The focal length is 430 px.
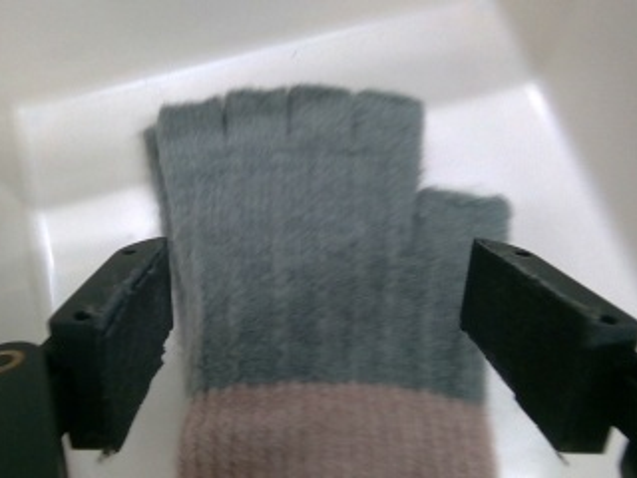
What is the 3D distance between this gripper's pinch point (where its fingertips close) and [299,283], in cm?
3.4

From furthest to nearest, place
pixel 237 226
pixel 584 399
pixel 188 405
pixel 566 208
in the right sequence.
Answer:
pixel 566 208 → pixel 237 226 → pixel 188 405 → pixel 584 399

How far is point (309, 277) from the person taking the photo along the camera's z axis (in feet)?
0.485

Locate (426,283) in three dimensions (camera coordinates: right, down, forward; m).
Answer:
(0.037, 0.015, 0.152)

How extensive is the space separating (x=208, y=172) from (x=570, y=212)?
139 mm

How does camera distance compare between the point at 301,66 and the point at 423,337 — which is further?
the point at 301,66

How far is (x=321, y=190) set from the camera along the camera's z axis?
0.529ft

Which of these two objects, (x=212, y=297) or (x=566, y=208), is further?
(x=566, y=208)

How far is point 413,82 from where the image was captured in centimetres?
18.1

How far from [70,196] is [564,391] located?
165mm

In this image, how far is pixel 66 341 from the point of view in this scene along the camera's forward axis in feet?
0.208

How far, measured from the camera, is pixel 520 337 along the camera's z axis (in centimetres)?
8.6

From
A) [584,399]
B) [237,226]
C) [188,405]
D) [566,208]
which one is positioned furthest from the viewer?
[566,208]

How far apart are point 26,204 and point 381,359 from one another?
0.464 feet

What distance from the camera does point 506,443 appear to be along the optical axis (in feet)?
0.467

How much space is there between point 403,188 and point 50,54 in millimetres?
142

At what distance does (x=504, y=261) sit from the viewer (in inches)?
3.58

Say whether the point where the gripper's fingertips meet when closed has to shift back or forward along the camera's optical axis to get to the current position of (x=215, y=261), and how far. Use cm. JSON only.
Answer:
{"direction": "forward", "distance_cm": 3.3}

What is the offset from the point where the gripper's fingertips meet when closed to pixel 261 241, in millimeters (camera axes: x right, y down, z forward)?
(-20, -6, 37)

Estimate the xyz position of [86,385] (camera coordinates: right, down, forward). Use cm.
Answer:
(-3.7, 2.3, 6.5)

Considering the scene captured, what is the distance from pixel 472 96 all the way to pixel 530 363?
12.9 cm

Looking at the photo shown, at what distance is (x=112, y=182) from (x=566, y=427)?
0.517 ft

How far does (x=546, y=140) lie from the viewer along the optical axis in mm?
180

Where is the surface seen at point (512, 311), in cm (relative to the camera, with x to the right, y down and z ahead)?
(3.8, 1.4, 8.9)

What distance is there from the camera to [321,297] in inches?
5.75

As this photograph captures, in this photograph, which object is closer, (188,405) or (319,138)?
(188,405)

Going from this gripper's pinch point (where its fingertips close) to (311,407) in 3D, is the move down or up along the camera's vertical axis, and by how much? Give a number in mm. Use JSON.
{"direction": "down", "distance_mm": 41}
